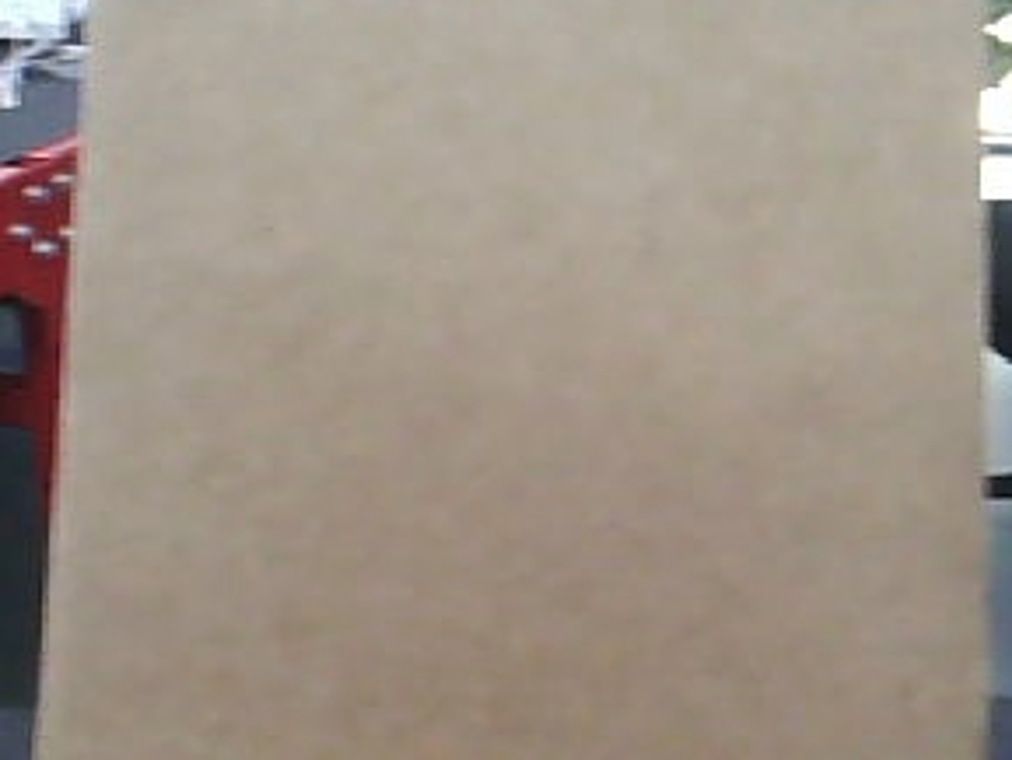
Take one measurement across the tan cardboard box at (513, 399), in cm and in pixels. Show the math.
Actual size: about 4.5 cm
Edges: (68, 399), (978, 399)
Apparent size = 978 - 68 = 910 px
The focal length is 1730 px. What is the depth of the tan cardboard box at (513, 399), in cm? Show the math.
Depth = focal length * actual size / apparent size = 1730 * 4.5 / 910 = 8.6 cm
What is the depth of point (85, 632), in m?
0.086
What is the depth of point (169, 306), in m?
0.087
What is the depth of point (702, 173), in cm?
8.7
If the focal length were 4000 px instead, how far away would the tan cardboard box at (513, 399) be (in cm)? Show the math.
Depth = focal length * actual size / apparent size = 4000 * 4.5 / 910 = 19.8 cm
